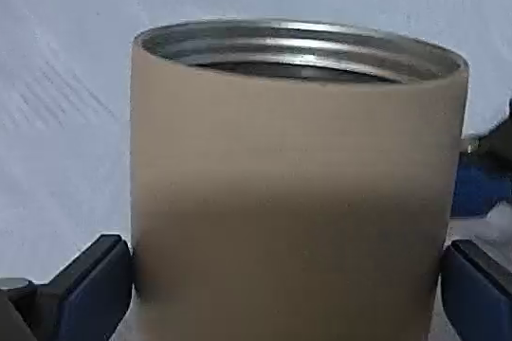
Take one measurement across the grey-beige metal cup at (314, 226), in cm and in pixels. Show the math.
Real size ~ 6.1 cm
Edges: (131, 226), (447, 226)
Size in the image = 447 - 131 = 316 px
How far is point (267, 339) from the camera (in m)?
0.125
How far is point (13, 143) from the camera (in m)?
0.265
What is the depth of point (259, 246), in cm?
12.2
